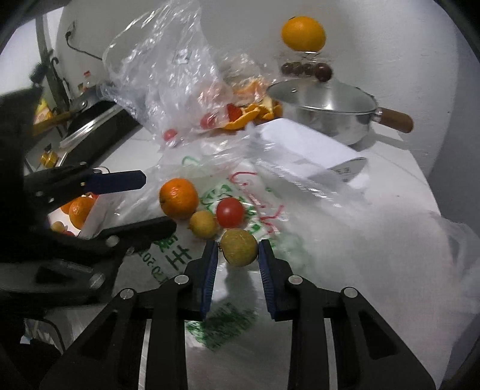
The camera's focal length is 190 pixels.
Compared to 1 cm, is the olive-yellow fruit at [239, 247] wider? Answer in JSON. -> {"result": true}
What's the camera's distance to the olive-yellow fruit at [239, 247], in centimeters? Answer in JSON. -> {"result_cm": 11.2}
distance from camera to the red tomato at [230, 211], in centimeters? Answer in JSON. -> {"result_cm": 15.4}
